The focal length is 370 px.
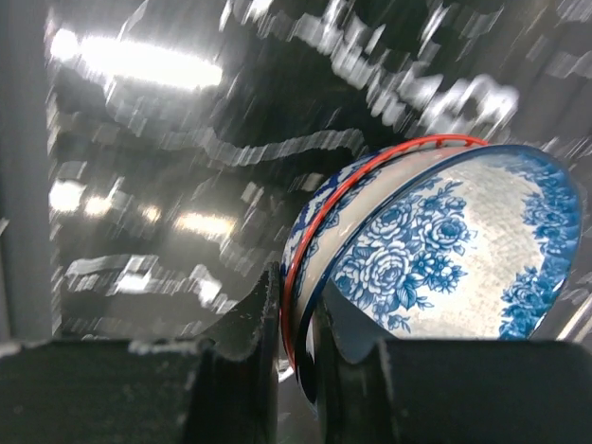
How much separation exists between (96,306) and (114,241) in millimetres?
43

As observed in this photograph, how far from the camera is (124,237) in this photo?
18.5cm

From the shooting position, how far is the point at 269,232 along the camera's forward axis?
0.192 m

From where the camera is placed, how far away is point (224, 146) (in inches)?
6.69

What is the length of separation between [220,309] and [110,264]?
6.3 centimetres

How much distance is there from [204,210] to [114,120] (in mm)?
55

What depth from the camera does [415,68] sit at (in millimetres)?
163

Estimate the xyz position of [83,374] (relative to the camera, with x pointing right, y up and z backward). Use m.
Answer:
(-0.018, -0.013, -0.032)

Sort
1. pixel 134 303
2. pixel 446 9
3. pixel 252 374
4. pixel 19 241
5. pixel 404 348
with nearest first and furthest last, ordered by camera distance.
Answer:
pixel 404 348, pixel 252 374, pixel 446 9, pixel 19 241, pixel 134 303

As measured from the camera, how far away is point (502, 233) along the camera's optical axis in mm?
156

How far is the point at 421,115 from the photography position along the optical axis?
0.567 ft

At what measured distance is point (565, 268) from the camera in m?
0.148

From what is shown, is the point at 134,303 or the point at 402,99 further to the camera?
the point at 134,303

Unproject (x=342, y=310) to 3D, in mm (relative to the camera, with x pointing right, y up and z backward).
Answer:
(12, -23, -95)

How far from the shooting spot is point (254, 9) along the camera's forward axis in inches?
5.77

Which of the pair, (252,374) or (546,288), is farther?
(546,288)

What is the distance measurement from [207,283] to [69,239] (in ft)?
0.232

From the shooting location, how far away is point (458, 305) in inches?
6.70

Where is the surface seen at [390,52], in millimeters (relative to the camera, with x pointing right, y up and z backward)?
(41, 73, -159)

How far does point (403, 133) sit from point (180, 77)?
0.103 meters

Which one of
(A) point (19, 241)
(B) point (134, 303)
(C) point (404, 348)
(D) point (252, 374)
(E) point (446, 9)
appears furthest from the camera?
(B) point (134, 303)

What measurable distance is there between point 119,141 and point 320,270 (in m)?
0.114

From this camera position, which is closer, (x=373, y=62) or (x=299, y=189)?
(x=373, y=62)
